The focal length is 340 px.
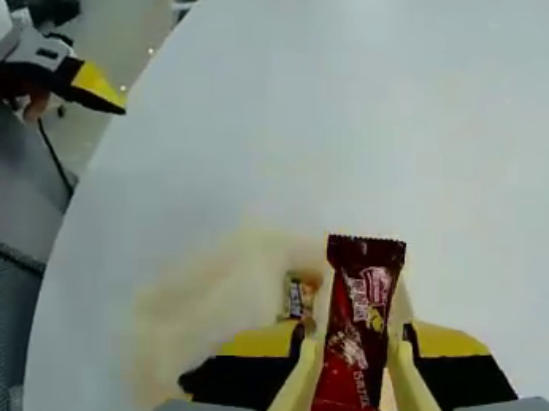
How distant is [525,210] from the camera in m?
0.26

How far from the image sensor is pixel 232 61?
0.44m

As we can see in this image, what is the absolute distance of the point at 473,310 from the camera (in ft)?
0.71

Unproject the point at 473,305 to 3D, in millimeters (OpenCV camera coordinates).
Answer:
(149, 82, 219)

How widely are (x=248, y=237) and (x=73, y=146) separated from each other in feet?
7.14

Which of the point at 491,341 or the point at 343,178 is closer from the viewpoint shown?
the point at 491,341

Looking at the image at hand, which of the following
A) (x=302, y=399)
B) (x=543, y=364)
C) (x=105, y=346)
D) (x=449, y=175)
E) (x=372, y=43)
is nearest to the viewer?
(x=302, y=399)

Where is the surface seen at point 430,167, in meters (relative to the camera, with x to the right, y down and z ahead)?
(0.150, -0.036, 0.299)

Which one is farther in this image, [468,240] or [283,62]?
[283,62]

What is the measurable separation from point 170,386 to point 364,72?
1.317 feet

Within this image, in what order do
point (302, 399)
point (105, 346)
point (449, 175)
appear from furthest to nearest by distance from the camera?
point (449, 175)
point (105, 346)
point (302, 399)

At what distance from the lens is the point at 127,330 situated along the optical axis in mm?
245

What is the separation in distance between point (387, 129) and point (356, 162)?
60 mm

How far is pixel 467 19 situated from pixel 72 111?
2.61 m

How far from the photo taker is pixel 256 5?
1.810 feet

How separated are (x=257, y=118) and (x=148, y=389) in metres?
0.29

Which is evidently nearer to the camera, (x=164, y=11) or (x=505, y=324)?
(x=505, y=324)

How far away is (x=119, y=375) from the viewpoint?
22.4 cm

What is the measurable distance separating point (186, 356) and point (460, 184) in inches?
11.09

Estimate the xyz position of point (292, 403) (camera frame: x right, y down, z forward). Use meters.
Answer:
(0.002, 0.045, 0.067)

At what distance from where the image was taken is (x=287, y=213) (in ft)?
0.95

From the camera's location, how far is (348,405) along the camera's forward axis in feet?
0.33

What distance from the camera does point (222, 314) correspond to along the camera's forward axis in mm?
240
